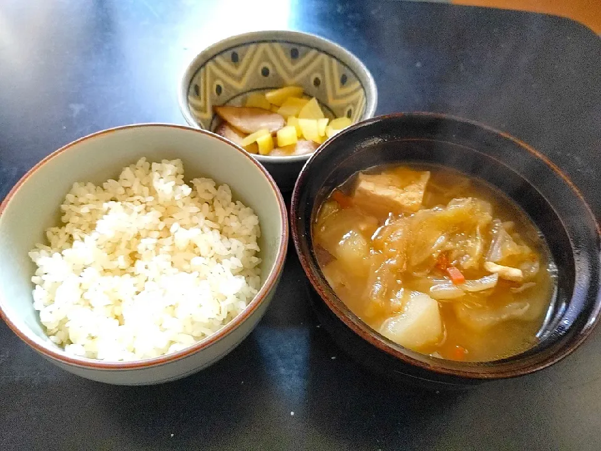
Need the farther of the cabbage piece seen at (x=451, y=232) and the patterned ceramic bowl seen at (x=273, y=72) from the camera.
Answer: the patterned ceramic bowl
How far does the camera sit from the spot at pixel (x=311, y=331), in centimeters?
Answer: 29.2 cm
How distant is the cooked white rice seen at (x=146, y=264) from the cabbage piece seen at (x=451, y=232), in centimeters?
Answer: 12.9 cm
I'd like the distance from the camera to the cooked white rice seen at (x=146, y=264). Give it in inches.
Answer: 10.8 in
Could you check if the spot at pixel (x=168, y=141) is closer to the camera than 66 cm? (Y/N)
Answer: Y
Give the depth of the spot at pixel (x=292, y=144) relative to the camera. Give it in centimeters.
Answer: 33.3 cm
